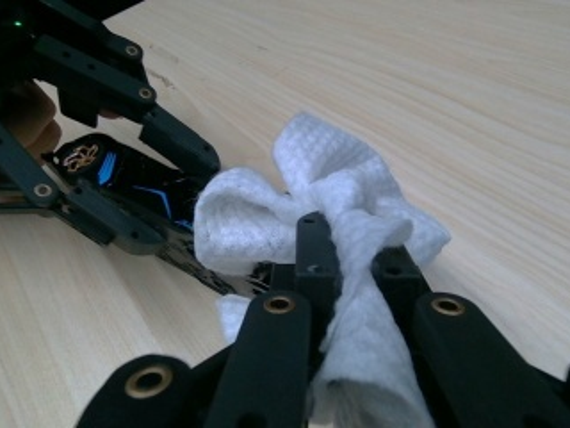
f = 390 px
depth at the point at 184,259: 0.186 m
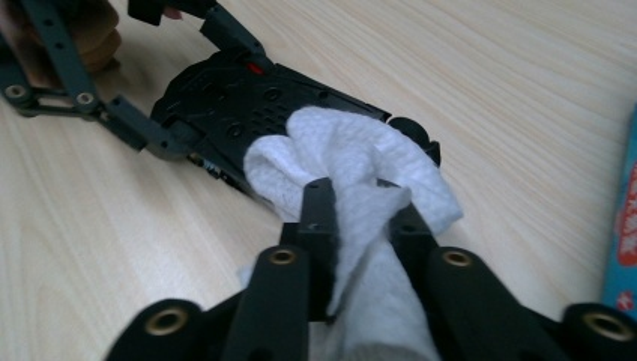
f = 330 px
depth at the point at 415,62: 0.218 m
